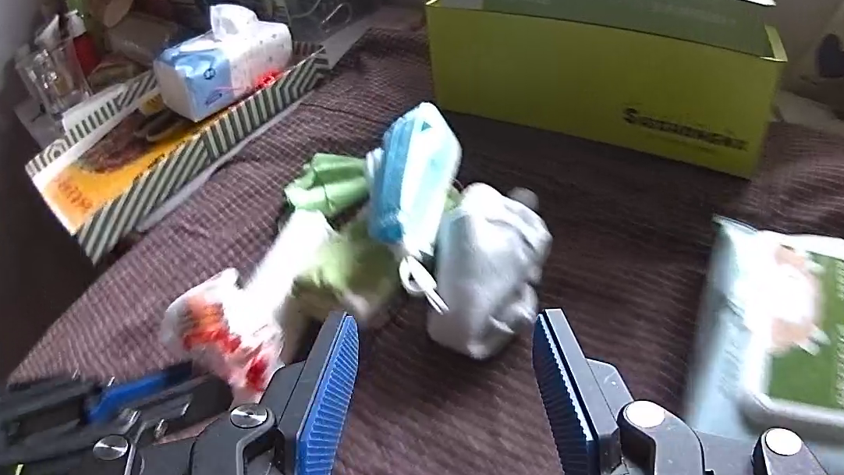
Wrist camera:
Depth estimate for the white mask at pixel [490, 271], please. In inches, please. approximately 9.0 in
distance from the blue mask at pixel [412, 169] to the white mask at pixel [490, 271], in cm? approximately 6.4 cm
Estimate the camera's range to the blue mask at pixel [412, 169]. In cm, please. approximately 24.4 cm
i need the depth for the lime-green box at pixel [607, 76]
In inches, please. approximately 12.6 in
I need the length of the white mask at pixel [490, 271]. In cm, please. approximately 8.7 cm
